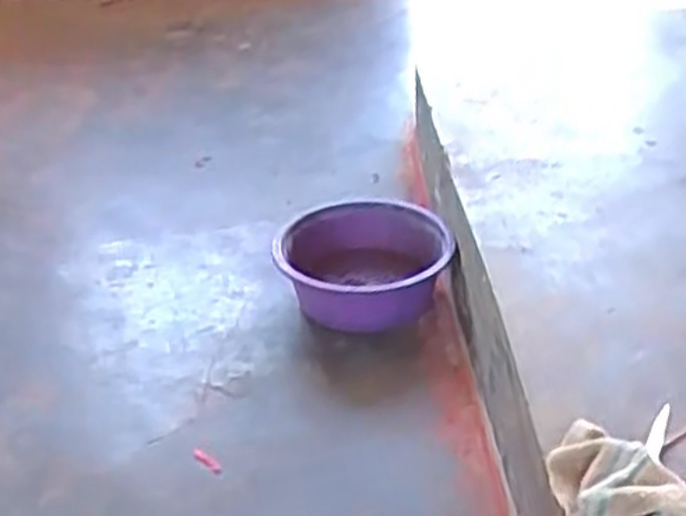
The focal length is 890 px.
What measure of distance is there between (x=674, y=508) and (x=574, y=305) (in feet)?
1.27

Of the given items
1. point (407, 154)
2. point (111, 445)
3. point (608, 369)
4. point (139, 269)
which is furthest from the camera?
point (407, 154)

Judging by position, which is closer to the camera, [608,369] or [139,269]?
[608,369]

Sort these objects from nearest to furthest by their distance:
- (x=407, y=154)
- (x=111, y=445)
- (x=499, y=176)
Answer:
(x=111, y=445) < (x=499, y=176) < (x=407, y=154)

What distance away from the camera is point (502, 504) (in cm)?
109.3

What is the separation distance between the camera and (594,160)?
4.888 ft

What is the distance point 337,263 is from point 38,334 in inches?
19.34

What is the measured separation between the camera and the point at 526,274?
1.20 meters

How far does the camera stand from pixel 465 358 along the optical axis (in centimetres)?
131.6

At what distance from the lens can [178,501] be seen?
1138 mm

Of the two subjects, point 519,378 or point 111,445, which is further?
point 111,445

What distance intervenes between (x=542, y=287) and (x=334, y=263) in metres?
0.42

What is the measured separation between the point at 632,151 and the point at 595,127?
0.297ft

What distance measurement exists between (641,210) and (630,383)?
0.43m

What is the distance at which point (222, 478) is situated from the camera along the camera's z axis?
1.16m

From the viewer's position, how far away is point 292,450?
1.19 m

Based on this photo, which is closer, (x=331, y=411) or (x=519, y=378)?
(x=519, y=378)

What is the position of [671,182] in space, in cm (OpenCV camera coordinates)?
(52.7, -12.1, 141.8)

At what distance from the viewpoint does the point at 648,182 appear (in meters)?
1.42

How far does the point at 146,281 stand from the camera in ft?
5.18

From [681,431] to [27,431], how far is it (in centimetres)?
88.8

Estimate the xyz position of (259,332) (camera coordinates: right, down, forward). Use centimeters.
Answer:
(-13.3, 11.7, 141.6)

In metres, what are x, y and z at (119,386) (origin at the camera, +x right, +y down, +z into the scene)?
(-0.334, 0.192, 1.342)
